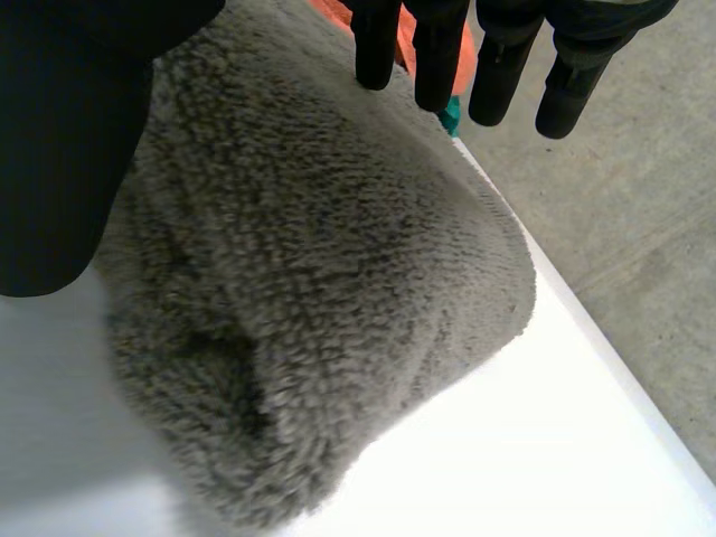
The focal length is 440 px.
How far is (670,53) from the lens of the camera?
2.022 ft

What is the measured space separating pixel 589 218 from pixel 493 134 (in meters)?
0.224

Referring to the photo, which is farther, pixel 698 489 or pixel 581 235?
pixel 581 235

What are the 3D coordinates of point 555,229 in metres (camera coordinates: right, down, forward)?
(0.313, -0.054, 0.683)

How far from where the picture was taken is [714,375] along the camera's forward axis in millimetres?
538

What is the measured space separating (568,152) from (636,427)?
442mm

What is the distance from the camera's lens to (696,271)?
56.4 centimetres

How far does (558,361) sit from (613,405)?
0.099 meters

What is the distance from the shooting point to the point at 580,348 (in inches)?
16.41

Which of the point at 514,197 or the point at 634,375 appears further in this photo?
the point at 514,197

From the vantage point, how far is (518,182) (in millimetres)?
731

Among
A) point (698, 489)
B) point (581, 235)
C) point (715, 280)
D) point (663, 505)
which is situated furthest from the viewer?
point (581, 235)

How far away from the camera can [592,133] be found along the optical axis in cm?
66.7

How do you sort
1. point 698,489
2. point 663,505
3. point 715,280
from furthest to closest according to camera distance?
point 715,280
point 698,489
point 663,505

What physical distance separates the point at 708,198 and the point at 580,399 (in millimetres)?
429

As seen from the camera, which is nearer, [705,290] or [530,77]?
[705,290]

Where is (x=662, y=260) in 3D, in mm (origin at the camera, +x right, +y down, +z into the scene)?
(416, -6, 589)

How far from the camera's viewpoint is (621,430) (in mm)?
350

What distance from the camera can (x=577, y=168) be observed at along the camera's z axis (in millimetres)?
674

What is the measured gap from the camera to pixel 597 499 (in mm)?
235

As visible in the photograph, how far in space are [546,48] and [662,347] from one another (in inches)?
19.83

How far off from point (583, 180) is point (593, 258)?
122 millimetres

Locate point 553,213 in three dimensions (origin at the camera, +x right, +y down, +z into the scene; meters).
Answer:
(0.312, -0.081, 0.688)
